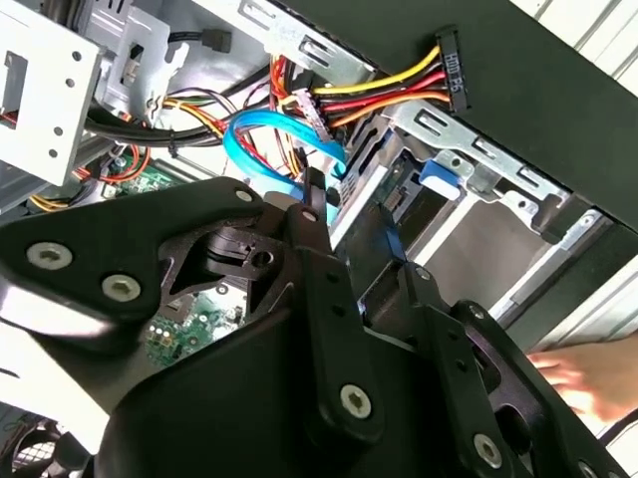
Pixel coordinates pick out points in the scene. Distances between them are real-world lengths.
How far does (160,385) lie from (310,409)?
0.024 m

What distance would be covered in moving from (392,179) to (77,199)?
261 mm

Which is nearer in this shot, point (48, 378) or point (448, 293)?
point (48, 378)

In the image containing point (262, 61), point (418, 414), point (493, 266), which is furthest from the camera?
point (262, 61)

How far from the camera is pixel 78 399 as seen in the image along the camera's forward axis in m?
0.063

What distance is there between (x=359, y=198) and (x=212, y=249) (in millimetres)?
88

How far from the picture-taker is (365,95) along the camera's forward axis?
0.130m

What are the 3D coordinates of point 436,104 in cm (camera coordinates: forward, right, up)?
(13.6, 4.1, 4.6)

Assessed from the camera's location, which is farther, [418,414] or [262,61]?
[262,61]

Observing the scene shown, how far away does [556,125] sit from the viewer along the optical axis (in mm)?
135

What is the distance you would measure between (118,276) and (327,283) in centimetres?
4.3

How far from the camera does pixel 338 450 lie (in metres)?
0.062

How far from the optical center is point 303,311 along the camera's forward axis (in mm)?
82

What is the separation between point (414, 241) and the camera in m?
0.181

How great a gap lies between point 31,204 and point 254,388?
349mm

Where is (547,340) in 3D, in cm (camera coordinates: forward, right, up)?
(40.8, 24.0, -10.8)

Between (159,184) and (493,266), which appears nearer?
(493,266)

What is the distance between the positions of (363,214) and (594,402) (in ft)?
1.145

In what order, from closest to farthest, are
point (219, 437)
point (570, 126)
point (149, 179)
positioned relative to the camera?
point (219, 437) → point (570, 126) → point (149, 179)

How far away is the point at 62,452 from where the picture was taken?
0.316 m

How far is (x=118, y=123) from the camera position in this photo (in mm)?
232

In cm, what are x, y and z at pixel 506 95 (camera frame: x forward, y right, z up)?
(13.0, 6.3, 4.7)

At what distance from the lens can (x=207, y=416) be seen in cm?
6.0
